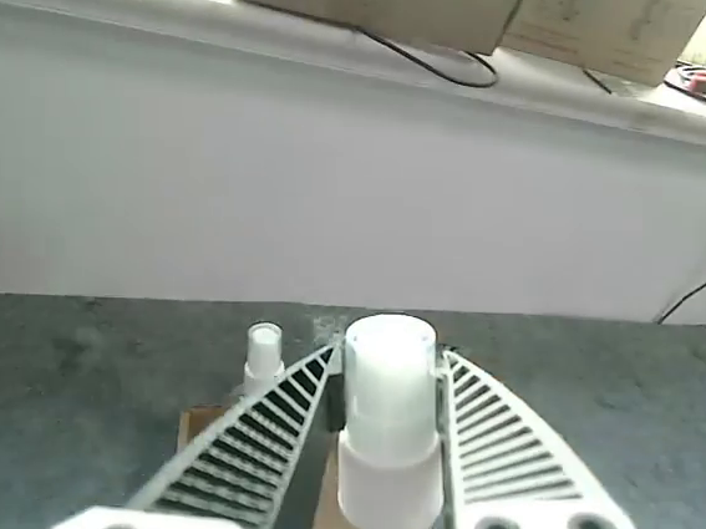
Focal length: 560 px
Give the depth of the point at (260, 289) relative to the camera. Tell me briefly. -> 52.6 cm.
ok so the point at (151, 262) and the point at (423, 294), which one is further away from the camera in this shot
Tell me briefly. -> The point at (423, 294), by depth.
Estimate the distance that separates the point at (178, 266) and the point at (182, 208). Tell me briefly. -> ~5.7 cm
Which is nearer to us in this shot, the point at (24, 142) or the point at (582, 102)? Answer in a sentence. -> The point at (24, 142) is in front.
Given 100 cm, is the point at (182, 208) nearer the camera than that? -> Yes
Estimate depth: the point at (178, 266). Tell me briefly. -> 49.1 cm, roughly.
How far do you reckon the point at (151, 262) is from the point at (582, 102)? Tell me briefly. -> roughly 39.0 cm
